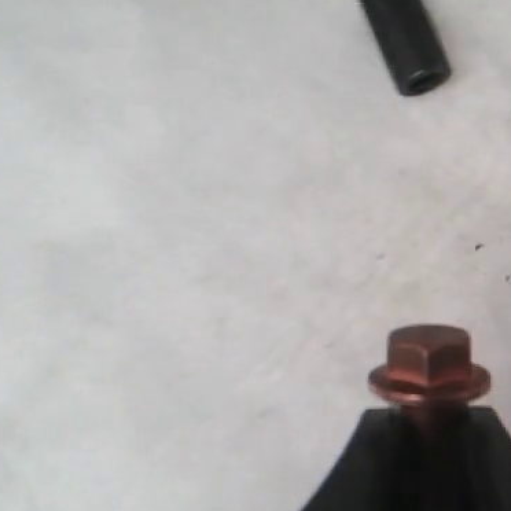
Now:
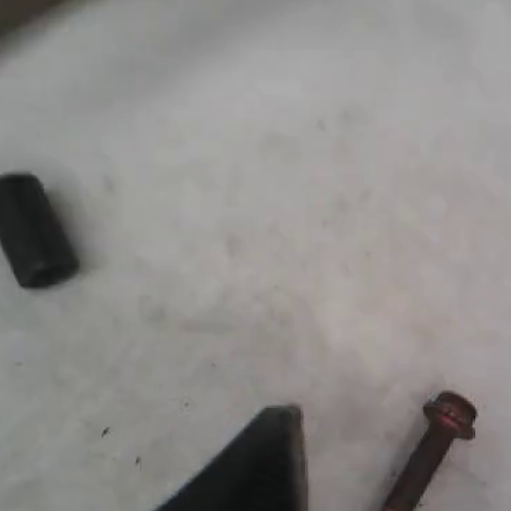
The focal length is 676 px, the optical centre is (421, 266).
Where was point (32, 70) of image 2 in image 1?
out of view
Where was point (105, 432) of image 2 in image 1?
[477, 247]
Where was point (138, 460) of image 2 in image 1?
[507, 278]
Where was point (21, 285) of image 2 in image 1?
[399, 92]
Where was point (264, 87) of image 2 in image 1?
out of view
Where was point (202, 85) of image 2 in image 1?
out of view
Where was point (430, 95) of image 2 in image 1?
out of view
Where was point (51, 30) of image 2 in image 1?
out of view
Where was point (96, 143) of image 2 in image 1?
out of view
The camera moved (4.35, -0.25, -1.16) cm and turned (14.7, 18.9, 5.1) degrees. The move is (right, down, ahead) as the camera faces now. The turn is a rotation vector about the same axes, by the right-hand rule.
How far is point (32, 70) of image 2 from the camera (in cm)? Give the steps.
Same point in image 1: out of view, so can't triangulate
Depth by eye ~ 22.3 cm
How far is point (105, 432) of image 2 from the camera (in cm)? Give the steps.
Same point in image 1: (477, 247)
Lens distortion: small
Without the rotation = (477, 247) rotated by (-14.7, -18.9, -5.1) degrees = (254, 432)
Parallax in x = 254 - 105 = 149 px
Pixels from centre = 254 - 421 = -167 px
Depth = (focal length * move right - pixels from centre * move ahead) / parallax = (676 * 4.35 - (-167) * (-1.16)) / 149 = (2940.6 - 193.72) / 149 = 2746.88 / 149 = 18.4 cm
